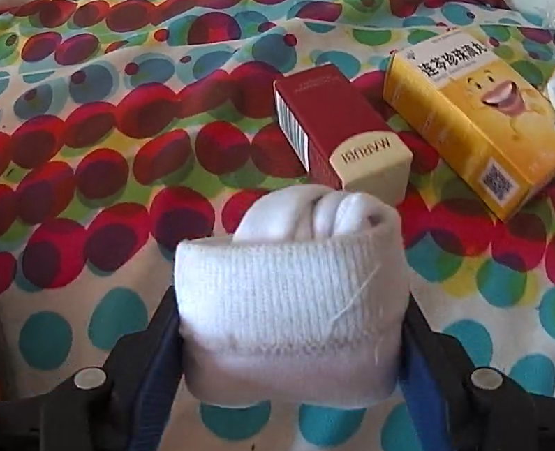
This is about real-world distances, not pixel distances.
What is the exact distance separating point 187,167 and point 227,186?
0.019 metres

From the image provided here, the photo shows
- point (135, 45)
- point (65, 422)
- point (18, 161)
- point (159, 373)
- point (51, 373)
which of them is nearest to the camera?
point (65, 422)

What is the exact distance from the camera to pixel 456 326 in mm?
151

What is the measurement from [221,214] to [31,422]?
4.62 inches

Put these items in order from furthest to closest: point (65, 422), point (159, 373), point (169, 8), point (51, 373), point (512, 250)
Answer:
point (169, 8) > point (512, 250) > point (51, 373) > point (159, 373) > point (65, 422)

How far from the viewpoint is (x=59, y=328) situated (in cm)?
15.0

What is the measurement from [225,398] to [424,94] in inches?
5.78

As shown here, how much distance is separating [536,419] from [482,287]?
0.330 feet

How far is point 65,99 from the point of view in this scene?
205mm

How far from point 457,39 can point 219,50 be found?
0.128 metres

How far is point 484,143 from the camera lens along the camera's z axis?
157 millimetres

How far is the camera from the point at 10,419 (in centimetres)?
6.9

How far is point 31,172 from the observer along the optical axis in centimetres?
18.5

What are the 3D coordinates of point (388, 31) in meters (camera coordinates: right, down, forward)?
(0.066, -0.115, 0.231)

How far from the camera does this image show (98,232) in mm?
170

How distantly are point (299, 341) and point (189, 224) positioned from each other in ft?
0.312

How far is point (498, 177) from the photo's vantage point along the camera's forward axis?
0.160 meters

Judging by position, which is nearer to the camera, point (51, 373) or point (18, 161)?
point (51, 373)

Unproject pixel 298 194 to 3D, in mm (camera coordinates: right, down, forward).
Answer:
(5, -7, 97)

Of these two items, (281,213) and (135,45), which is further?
(135,45)

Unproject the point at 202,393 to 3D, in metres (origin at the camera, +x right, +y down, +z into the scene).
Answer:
(-0.019, 0.042, 0.101)

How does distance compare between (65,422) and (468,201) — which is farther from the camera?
(468,201)

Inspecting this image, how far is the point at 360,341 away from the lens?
0.296 feet
